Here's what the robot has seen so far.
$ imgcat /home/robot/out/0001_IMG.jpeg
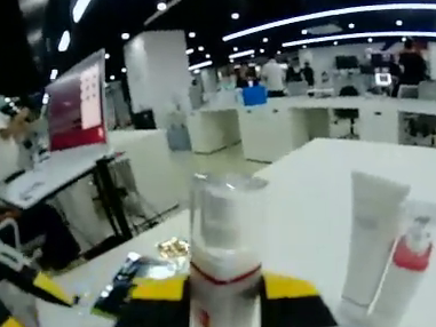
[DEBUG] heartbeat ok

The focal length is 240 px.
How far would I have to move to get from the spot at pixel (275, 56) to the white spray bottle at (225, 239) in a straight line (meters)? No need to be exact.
About 6.09 m apart.
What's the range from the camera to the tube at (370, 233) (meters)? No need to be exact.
0.18 m, roughly.
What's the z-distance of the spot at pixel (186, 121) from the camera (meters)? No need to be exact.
Its depth is about 3.86 m.
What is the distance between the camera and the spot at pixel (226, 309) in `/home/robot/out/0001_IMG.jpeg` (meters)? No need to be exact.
Its depth is about 0.09 m.
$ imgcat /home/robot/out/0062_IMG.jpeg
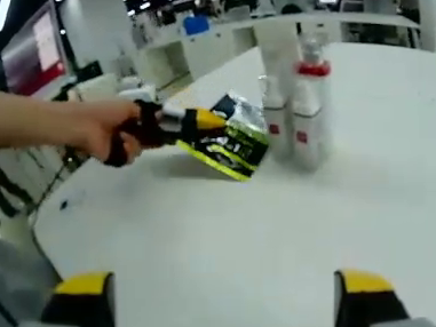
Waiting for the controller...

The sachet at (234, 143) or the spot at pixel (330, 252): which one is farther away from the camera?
The sachet at (234, 143), it's more distant.
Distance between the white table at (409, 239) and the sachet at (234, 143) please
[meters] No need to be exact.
Best guess: 0.26 m.
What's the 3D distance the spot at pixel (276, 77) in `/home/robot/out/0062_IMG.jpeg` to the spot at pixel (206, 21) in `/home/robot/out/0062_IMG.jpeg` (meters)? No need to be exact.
About 3.07 m apart.
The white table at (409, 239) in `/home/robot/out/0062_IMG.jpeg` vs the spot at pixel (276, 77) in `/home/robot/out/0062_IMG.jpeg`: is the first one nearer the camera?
Yes
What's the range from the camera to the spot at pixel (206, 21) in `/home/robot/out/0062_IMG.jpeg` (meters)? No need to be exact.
That's 2.76 m.
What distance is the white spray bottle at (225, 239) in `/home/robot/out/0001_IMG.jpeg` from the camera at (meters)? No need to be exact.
Somewhere near 0.09 m.
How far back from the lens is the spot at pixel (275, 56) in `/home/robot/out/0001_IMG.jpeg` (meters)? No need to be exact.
Around 5.38 m.
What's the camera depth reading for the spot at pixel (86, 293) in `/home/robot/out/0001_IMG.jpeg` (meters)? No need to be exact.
It's about 0.33 m away.
